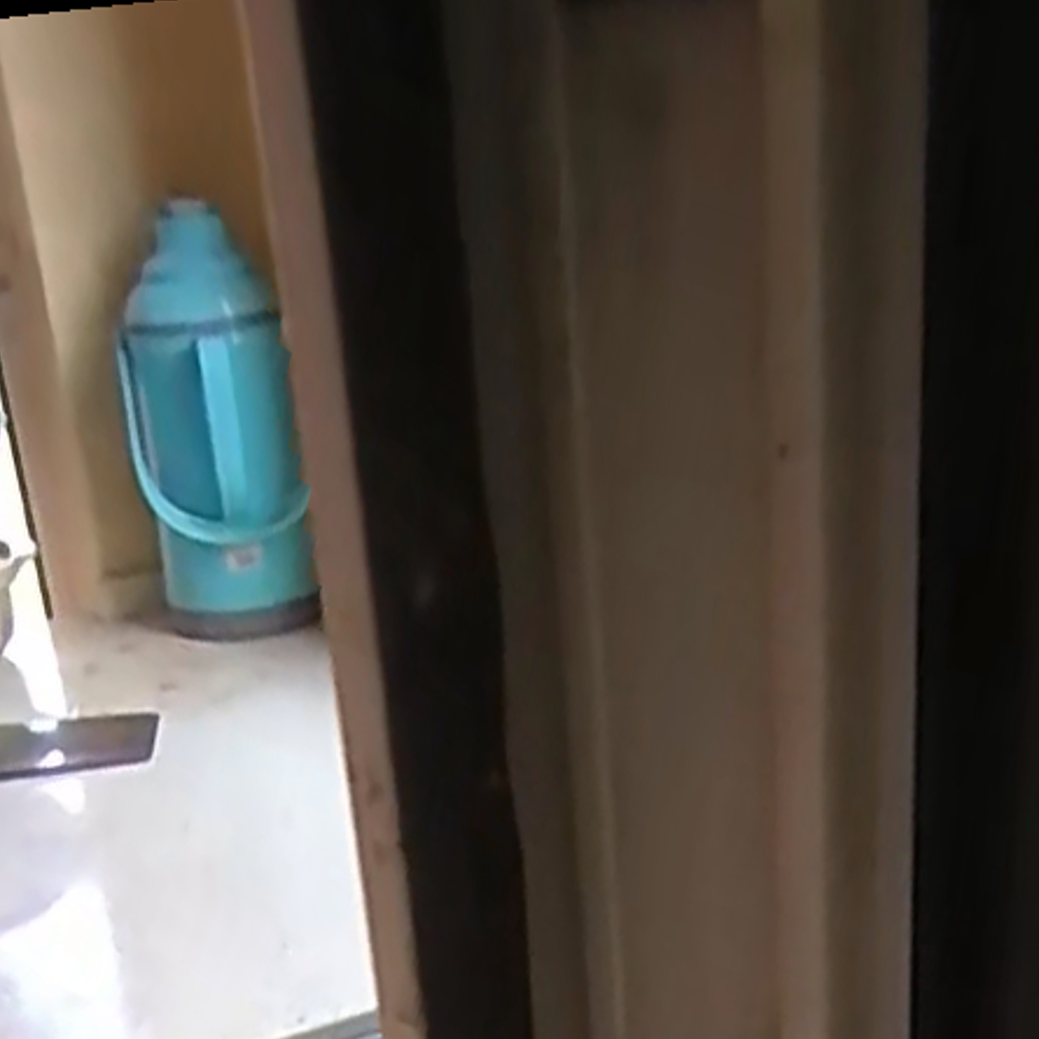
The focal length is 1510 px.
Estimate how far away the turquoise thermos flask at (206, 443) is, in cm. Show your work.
Edge pixels: (178, 197), (242, 636)
True span ≈ 39.6 cm
Apparent span = √((242 - 178)² + (636 - 197)²) = 444 px
Depth = focal length · true span / apparent span = 1510 · 39.6 / 444 = 134.7 cm
